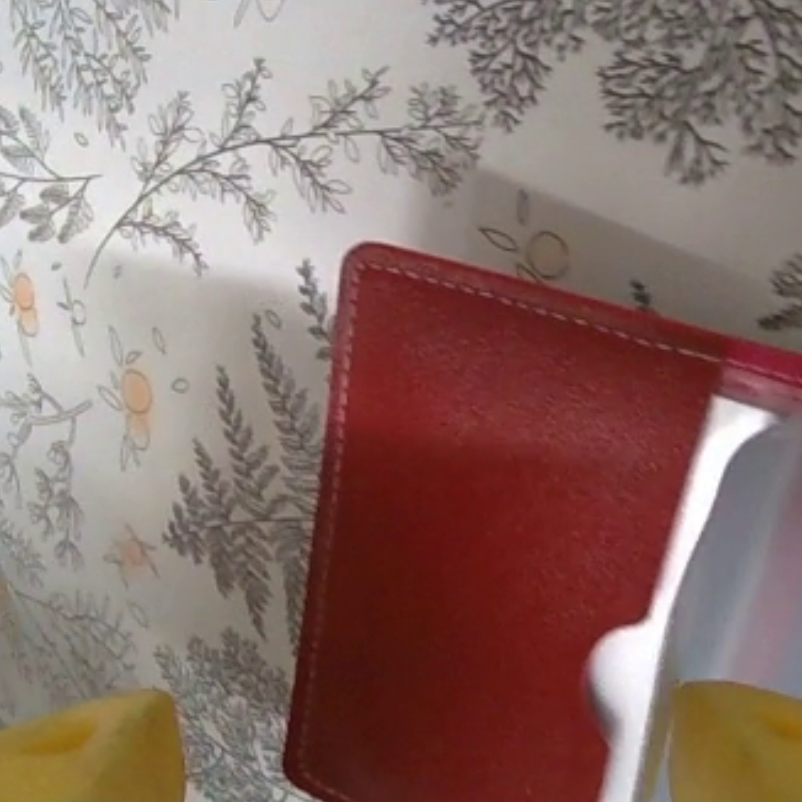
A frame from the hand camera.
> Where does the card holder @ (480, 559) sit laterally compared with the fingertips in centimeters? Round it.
right: 1 centimetre
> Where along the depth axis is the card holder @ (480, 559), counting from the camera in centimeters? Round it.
15 centimetres
